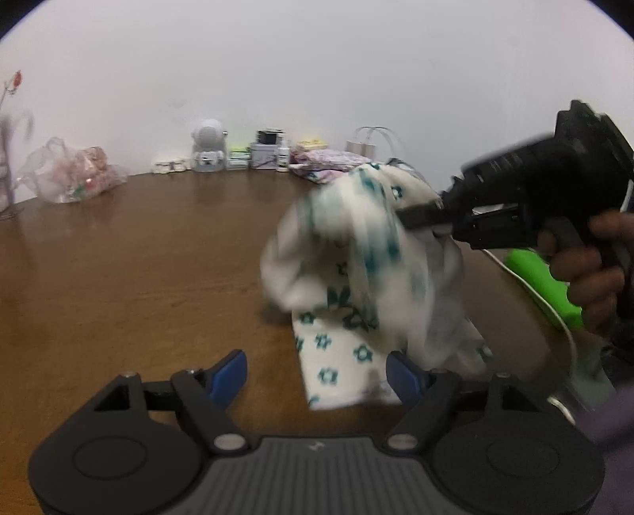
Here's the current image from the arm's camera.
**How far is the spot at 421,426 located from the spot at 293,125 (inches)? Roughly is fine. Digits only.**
34

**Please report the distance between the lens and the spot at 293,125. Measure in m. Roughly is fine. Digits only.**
0.76

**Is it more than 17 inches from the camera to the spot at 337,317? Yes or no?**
no

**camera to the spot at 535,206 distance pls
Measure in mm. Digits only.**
166

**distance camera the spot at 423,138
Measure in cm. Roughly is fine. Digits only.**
93

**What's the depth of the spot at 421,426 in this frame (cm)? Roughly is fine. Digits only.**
7

